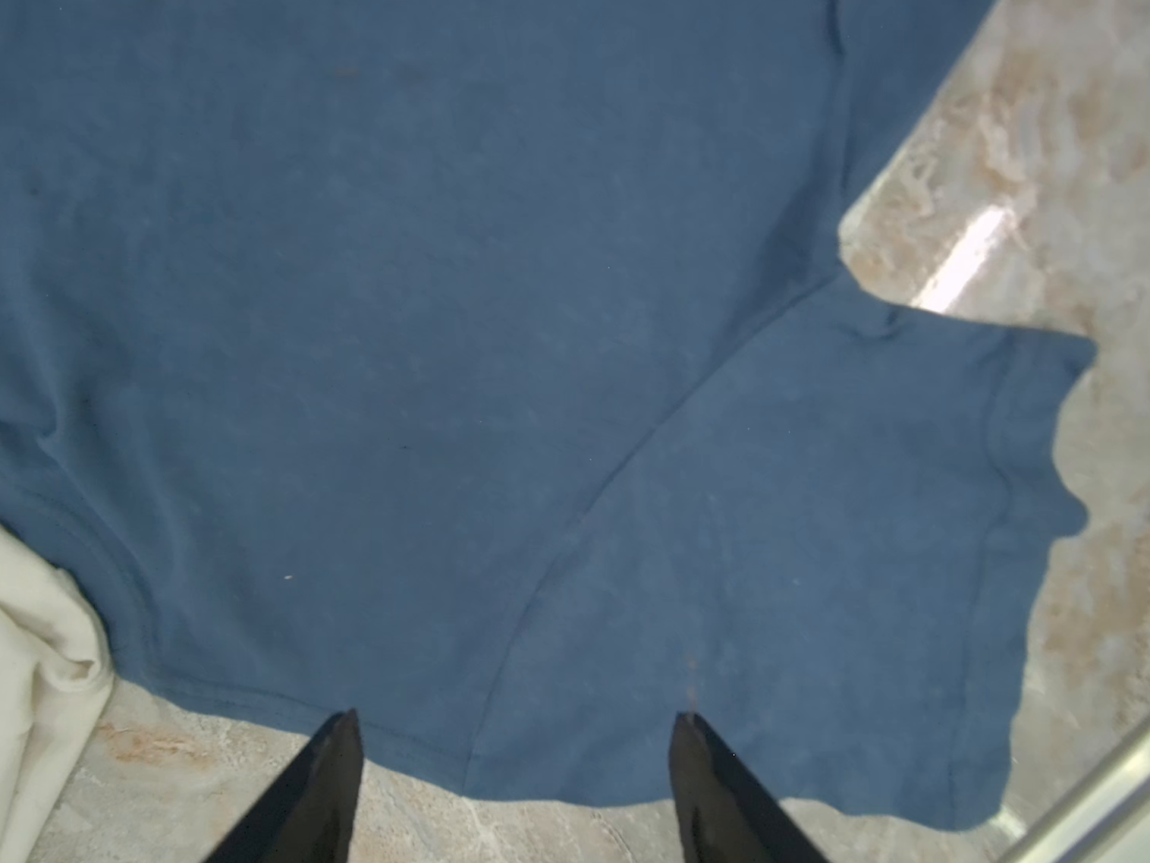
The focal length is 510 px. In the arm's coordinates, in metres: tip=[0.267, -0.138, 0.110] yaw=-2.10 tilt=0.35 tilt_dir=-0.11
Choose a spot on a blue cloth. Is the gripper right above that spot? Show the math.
Blue cloth: at (354, 298)
Spot straight below the gripper: (556, 546)
Offset right in the picture ≈ -0.071 m
Offset up in the picture ≈ 0.084 m
Picture right, in the arm's axes = (cos(yaw), sin(yaw)) = (cos(-2.10), sin(-2.10)) = (-0.505, -0.863)
Picture up, in the arm's axes = (-sin(yaw), cos(yaw)) = (0.863, -0.505)
Move = offset right * picture right + offset up * picture up = -0.071 * (-0.505, -0.863) + 0.084 * (0.863, -0.505) = (0.108, 0.019) m
Target = tip + move = (0.267, -0.138) + (0.108, 0.019) = (0.375, -0.119) m
Distance to move = sqrt(0.108^2 + 0.019^2) = 0.110 m
Lined up (within 0.02 m)? 0.110 >= 0.02, so no
